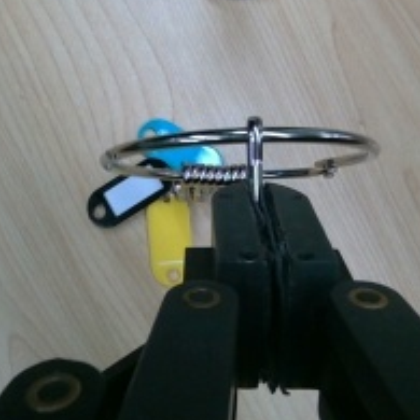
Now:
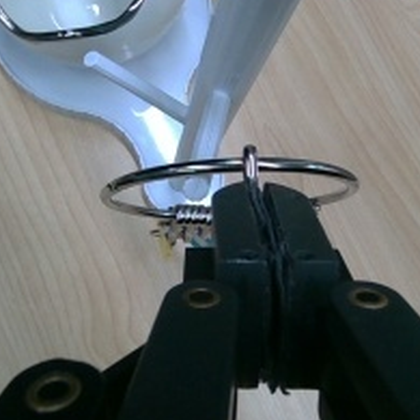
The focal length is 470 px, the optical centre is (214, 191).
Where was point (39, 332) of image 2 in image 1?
[57, 139]
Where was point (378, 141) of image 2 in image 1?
out of view
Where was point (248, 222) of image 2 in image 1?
on the gripper
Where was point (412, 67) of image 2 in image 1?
out of view
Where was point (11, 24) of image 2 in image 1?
out of view
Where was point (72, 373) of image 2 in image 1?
on the gripper
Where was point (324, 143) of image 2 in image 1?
out of view
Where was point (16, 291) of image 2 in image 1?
[23, 88]
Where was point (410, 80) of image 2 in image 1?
out of view
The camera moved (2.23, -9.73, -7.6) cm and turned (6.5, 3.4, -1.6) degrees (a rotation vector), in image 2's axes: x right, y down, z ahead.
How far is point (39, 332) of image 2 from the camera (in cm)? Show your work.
Match in image 1: (57, 139)
Lens distortion: small
Corrected for the turn = (57, 139) rotated by (-6.5, -3.4, 1.6) degrees = (27, 187)
Parallax in y = 187 − 332 = -145 px
Pixels from centre = 187 − 191 = -4 px
Depth = (focal length × move down − pixels from centre × move ahead) / parallax = (470 × (-9.73) − (-4) × (-7.6)) / (-145) = (-4573.1 − 30.4) / (-145) = -4603.5 / (-145) = 31.7 cm
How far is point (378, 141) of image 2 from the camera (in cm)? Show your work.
Match in image 1: out of view, so can't triangulate
Estimated depth ≈ 37.8 cm
